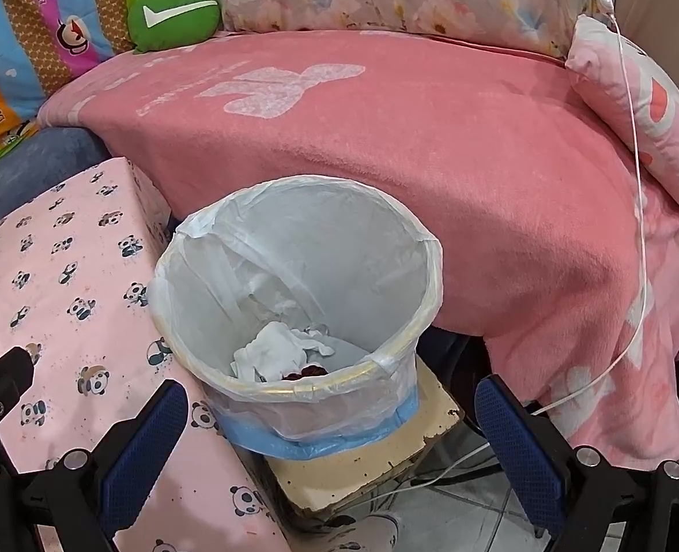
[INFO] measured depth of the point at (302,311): 49.4 centimetres.
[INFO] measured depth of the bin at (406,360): 24.2 centimetres.
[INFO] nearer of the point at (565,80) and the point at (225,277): The point at (225,277).
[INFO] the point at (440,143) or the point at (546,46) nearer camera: The point at (440,143).
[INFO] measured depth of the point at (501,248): 32.5 centimetres.
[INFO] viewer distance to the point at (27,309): 27.7 centimetres.
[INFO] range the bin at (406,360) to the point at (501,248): 16.4 centimetres.
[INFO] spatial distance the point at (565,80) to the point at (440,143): 49.4 centimetres.
